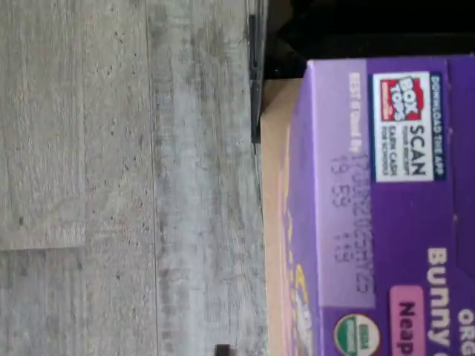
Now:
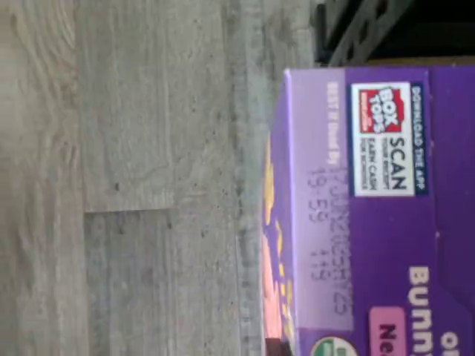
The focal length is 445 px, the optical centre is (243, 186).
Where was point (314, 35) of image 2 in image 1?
[248, 49]
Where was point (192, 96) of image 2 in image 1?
[110, 117]
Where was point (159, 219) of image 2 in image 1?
[68, 258]
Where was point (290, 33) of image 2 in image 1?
[223, 46]
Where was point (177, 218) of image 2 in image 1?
[88, 257]
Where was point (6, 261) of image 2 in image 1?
out of view
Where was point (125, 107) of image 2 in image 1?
[33, 130]
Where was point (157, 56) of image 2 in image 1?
[72, 72]
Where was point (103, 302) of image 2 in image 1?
[2, 354]
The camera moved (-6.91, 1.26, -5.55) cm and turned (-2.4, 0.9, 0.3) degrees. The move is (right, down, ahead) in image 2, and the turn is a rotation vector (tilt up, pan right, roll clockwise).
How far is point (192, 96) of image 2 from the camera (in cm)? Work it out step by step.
In image 1: (110, 117)
Lens distortion: small
Without the rotation = (110, 117) rotated by (2.4, -0.9, -0.3) degrees = (101, 98)
Disparity in x = 101 - 192 = -91 px
Pixels from centre = 101 - 243 = -142 px
Depth = (focal length * move right - pixels from centre * move ahead) / disparity = (445 * (-6.91) - (-142) * (-5.55)) / (-91) = (-3074.95 - 788.1) / (-91) = -3863.05 / (-91) = 42.5 cm
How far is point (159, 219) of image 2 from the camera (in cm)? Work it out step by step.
In image 1: (68, 258)
Lens distortion: small
Without the rotation = (68, 258) rotated by (2.4, -0.9, -0.3) degrees = (61, 240)
Disparity in x = 61 - 159 = -98 px
Pixels from centre = 61 - 243 = -182 px
Depth = (focal length * move right - pixels from centre * move ahead) / disparity = (445 * (-6.91) - (-182) * (-5.55)) / (-98) = (-3074.95 - 1010.1) / (-98) = -4085.05 / (-98) = 41.7 cm
